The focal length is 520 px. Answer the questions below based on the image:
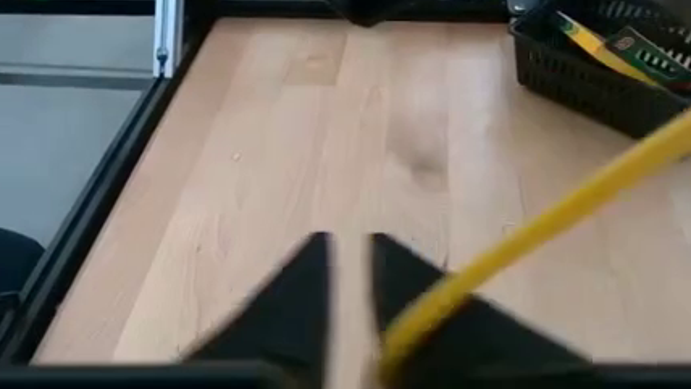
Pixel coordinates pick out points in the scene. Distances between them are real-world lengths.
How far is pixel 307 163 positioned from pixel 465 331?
1.080ft

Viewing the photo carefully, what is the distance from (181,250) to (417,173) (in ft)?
0.567

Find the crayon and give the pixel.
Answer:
[599,178]

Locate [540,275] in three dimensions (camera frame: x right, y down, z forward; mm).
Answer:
(115, 48, 324)

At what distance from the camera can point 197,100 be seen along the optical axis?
44.8 cm

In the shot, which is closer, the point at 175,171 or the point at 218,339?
the point at 218,339

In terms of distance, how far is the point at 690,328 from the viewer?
30.0 centimetres

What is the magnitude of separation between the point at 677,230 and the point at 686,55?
159 millimetres

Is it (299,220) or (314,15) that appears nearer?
(299,220)

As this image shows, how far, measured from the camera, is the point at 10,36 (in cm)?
214.4

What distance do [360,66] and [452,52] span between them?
0.085 meters

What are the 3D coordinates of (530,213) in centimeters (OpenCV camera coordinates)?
(12.0, 1.2, 35.4)

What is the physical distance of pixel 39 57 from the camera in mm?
2020

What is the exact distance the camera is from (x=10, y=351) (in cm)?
29.3

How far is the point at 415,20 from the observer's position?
0.516 meters

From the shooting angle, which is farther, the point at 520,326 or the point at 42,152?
the point at 42,152

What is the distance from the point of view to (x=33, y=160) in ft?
5.260

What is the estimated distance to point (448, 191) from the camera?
0.370 meters
